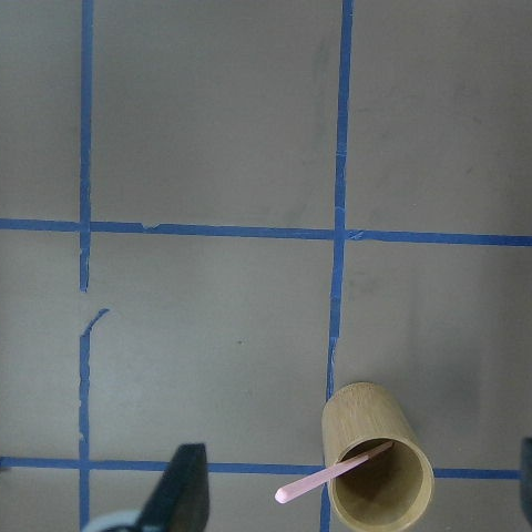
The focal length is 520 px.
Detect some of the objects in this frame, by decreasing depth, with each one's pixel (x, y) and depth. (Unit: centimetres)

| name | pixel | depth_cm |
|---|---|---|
| bamboo cup | [392, 490] | 44.1 |
| pink stick | [288, 492] | 30.2 |

